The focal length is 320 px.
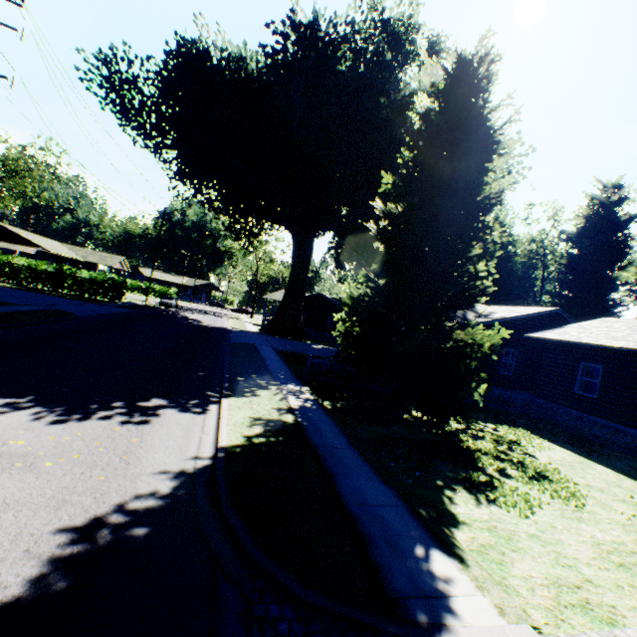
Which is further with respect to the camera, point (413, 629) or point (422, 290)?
point (422, 290)

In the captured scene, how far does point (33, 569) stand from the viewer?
3152mm

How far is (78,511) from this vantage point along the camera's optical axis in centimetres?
406

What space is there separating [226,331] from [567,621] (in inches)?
1100

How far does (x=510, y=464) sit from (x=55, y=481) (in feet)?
34.4

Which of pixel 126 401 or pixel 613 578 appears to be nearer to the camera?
pixel 613 578

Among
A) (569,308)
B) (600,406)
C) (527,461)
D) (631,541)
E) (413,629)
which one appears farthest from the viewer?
(569,308)

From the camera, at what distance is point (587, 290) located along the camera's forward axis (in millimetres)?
36406

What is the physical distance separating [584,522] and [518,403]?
12.7m

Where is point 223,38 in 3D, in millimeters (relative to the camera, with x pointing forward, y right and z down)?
(36906, -11014, -32466)

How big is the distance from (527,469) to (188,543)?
363 inches

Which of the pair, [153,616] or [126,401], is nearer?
[153,616]

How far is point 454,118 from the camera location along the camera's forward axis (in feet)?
34.1

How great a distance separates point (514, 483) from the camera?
796 cm

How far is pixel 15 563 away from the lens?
125 inches

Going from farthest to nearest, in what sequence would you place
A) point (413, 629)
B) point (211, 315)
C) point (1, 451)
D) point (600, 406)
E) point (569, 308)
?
point (211, 315) > point (569, 308) > point (600, 406) > point (1, 451) > point (413, 629)

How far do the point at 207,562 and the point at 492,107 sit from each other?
1357cm

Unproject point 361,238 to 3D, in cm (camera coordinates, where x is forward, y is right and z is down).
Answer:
(3888, 528, -978)

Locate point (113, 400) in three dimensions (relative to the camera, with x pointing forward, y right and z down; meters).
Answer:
(7.87, -5.05, 2.03)

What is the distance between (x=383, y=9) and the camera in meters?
35.7

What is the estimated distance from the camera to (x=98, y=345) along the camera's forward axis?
43.7ft

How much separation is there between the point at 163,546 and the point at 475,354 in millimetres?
9695

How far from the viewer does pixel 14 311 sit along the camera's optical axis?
16.9 meters
